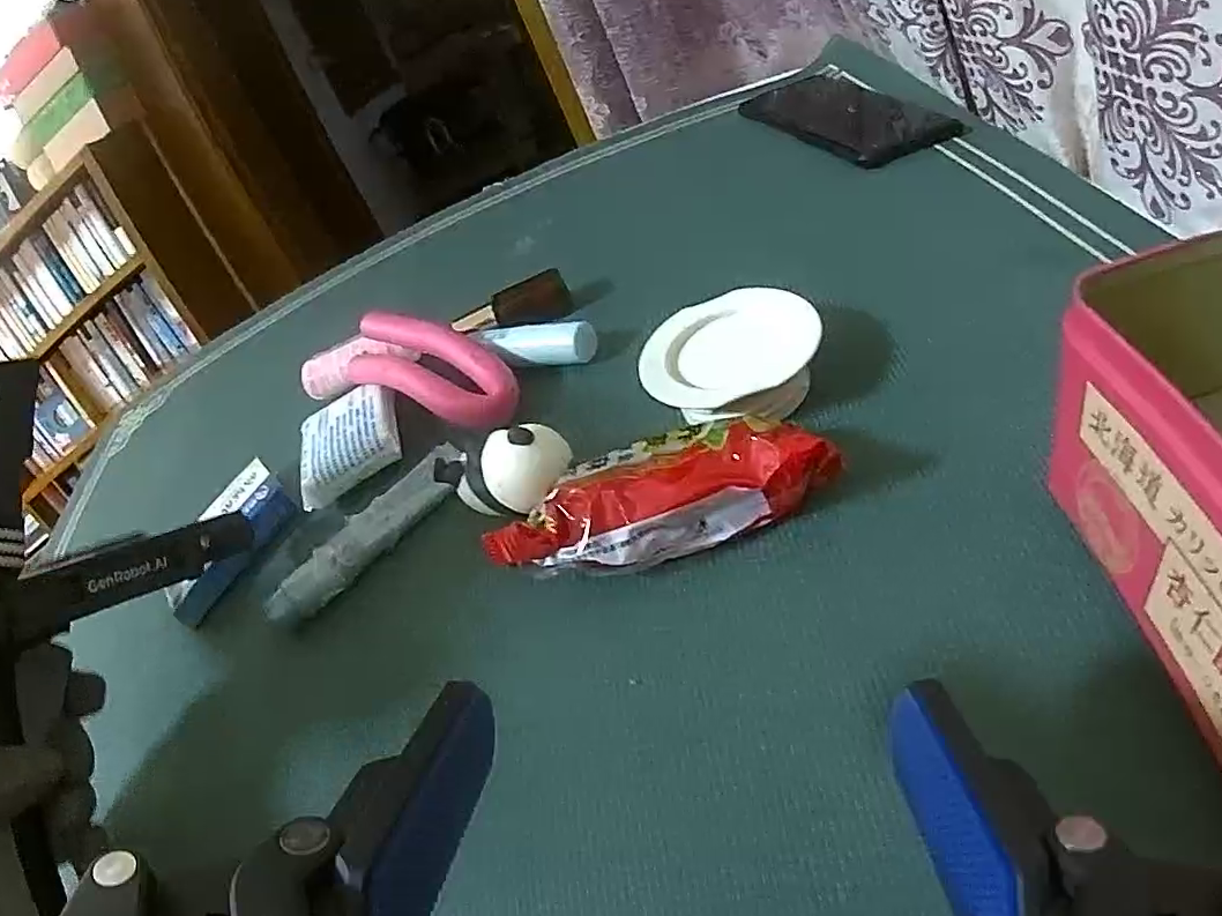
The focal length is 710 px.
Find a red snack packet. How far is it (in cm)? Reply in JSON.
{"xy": [662, 498], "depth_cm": 20.5}
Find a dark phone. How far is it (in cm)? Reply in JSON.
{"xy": [867, 128], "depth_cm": 37.6}
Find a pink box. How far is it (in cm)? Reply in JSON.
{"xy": [1182, 342], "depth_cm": 16.6}
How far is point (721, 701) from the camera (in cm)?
17.9
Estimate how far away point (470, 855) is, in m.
0.169
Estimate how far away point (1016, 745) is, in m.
0.145
